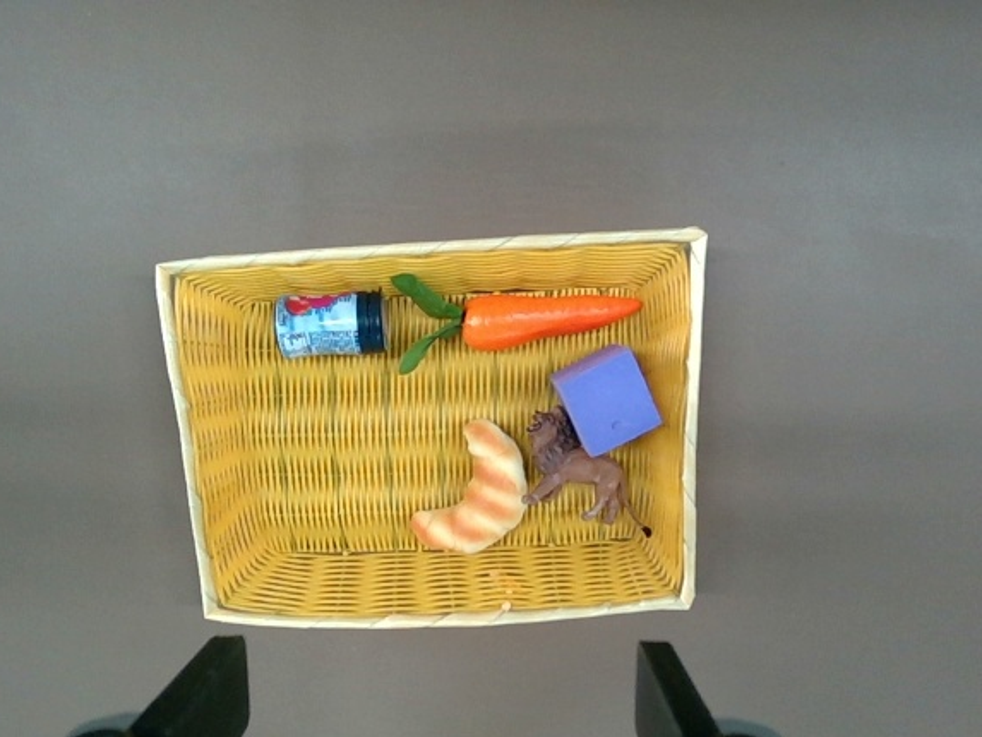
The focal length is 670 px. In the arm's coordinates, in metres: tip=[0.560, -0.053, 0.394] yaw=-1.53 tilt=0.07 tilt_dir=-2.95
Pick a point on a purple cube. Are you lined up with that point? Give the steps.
Purple cube: pixel (604, 393)
Going straight down, the gripper lands at: (469, 400)
Gap right in the picture ≈ 0.099 m
Gap up in the picture ≈ 0.014 m
Picture right, in the arm's axes = (cos(yaw), sin(yaw)) = (cos(-1.53), sin(-1.53)) = (0.041, -0.999)
Picture up, in the arm's axes = (-sin(yaw), cos(yaw)) = (0.999, 0.041)
Move = gap right × picture right + gap up × picture up = 0.099 × (0.041, -0.999) + 0.014 × (0.999, 0.041) = (0.018, -0.098) m
New position = tip + move = (0.560, -0.053) + (0.018, -0.098) = (0.578, -0.151) m
Length of the move = √(0.018² + (-0.098)²) = 0.100 m
Lined up (within 0.02 m)? 0.100 ≥ 0.02, so no
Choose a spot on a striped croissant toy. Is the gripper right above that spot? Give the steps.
Striped croissant toy: pixel (491, 509)
Going straight down, the gripper lands at: (469, 400)
Gap right in the picture ≈ 0.016 m
Gap up in the picture ≈ -0.082 m
Picture right, in the arm's axes = (cos(yaw), sin(yaw)) = (cos(-1.53), sin(-1.53)) = (0.041, -0.999)
Picture up, in the arm's axes = (-sin(yaw), cos(yaw)) = (0.999, 0.041)
Move = gap right × picture right + gap up × picture up = 0.016 × (0.041, -0.999) + (-0.082) × (0.999, 0.041) = (-0.081, -0.019) m
New position = tip + move = (0.560, -0.053) + (-0.081, -0.019) = (0.479, -0.072) m
Length of the move = √((-0.081)² + (-0.019)²) = 0.083 m
Lined up (within 0.02 m)? 0.083 ≥ 0.02, so no
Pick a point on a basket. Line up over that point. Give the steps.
Basket: pixel (314, 455)
Going straight down, the gripper lands at: (469, 400)
Gap right in the picture ≈ -0.131 m
Gap up in the picture ≈ -0.044 m
Picture right, in the arm's axes = (cos(yaw), sin(yaw)) = (cos(-1.53), sin(-1.53)) = (0.041, -0.999)
Picture up, in the arm's axes = (-sin(yaw), cos(yaw)) = (0.999, 0.041)
Move = gap right × picture right + gap up × picture up = -0.131 × (0.041, -0.999) + (-0.044) × (0.999, 0.041) = (-0.049, 0.129) m
New position = tip + move = (0.560, -0.053) + (-0.049, 0.129) = (0.511, 0.076) m
Length of the move = √((-0.049)² + 0.129²) = 0.138 m
Lined up before moving (within 0.02 m)? 0.138 ≥ 0.02, so no
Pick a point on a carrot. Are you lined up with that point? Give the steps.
Carrot: pixel (494, 321)
Going straight down, the gripper lands at: (469, 400)
Gap right in the picture ≈ 0.020 m
Gap up in the picture ≈ 0.066 m
Picture right, in the arm's axes = (cos(yaw), sin(yaw)) = (cos(-1.53), sin(-1.53)) = (0.041, -0.999)
Picture up, in the arm's axes = (-sin(yaw), cos(yaw)) = (0.999, 0.041)
Move = gap right × picture right + gap up × picture up = 0.020 × (0.041, -0.999) + 0.066 × (0.999, 0.041) = (0.067, -0.017) m
New position = tip + move = (0.560, -0.053) + (0.067, -0.017) = (0.627, -0.070) m
Length of the move = √(0.067² + (-0.017)²) = 0.069 m
Lined up (within 0.02 m)? 0.069 ≥ 0.02, so no
